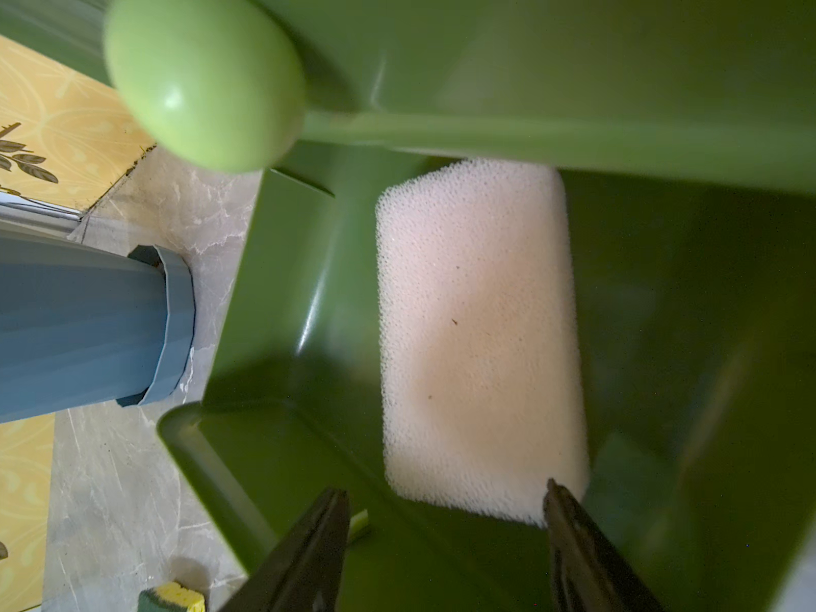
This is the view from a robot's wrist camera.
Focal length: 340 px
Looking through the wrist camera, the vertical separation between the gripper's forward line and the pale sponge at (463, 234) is 5.3 cm up.
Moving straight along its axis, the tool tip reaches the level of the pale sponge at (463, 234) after 6.6 cm.
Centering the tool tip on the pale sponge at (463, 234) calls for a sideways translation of 0.9 cm right.
